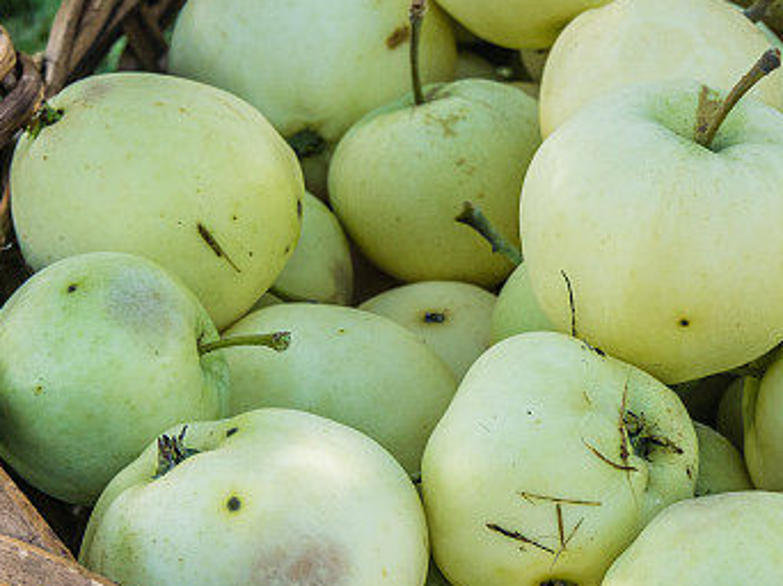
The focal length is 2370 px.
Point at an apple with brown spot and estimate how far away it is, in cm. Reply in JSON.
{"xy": [269, 536], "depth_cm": 44.9}
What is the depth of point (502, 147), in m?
0.574
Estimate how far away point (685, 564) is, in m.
0.453
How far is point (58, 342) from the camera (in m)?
0.482
